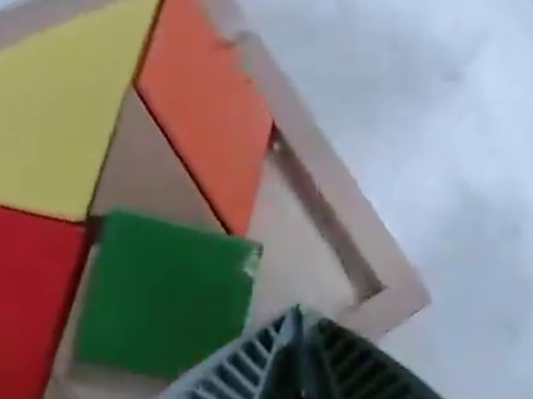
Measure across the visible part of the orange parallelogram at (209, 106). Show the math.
Actual size ≈ 2.5 cm
Opposite edges: (165, 134), (249, 81)
Size in pixels = √((249 - 165)² + (134 - 81)²) = 99 px
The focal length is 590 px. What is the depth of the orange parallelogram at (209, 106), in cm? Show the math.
Distance from the camera = focal length × actual size / size in pixels = 590 × 2.5 / 99 = 14.9 cm
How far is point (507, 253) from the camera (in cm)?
16.6
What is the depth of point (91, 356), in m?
0.132
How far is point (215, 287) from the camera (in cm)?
13.8
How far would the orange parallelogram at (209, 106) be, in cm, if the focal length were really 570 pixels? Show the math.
Distance from the camera = focal length × actual size / size in pixels = 570 × 2.5 / 99 = 14.4 cm
